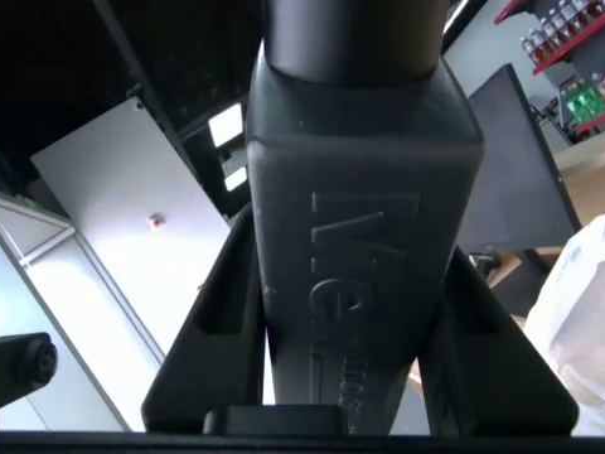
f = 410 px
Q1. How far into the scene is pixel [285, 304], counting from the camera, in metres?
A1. Roughly 0.078 metres.

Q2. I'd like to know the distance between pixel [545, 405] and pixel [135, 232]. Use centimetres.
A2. approx 397.1 centimetres

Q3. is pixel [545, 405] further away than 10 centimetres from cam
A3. no

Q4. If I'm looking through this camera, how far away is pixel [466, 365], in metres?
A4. 0.072 metres.

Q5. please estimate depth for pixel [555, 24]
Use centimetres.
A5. It's 211.6 centimetres away.

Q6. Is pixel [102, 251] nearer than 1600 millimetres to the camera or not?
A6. no

